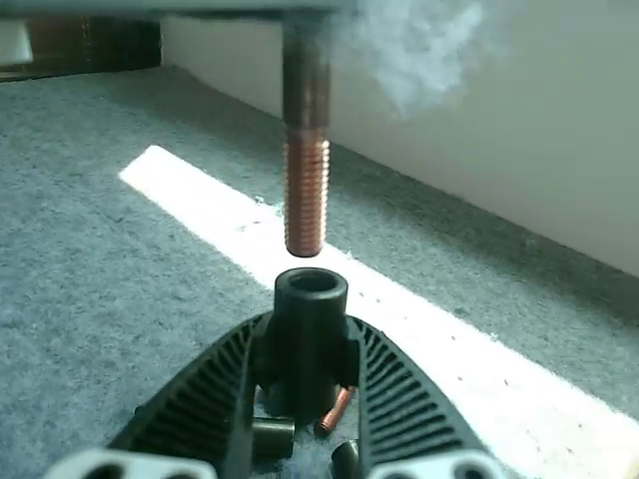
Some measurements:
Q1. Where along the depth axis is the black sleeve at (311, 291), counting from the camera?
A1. About 11.5 cm from the camera.

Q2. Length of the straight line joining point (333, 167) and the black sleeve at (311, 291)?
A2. 40.3 cm

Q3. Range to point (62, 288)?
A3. Depth: 28.9 cm.

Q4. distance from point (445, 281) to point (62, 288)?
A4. Best guess: 27.4 cm.

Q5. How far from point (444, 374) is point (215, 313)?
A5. Close to 15.1 cm.

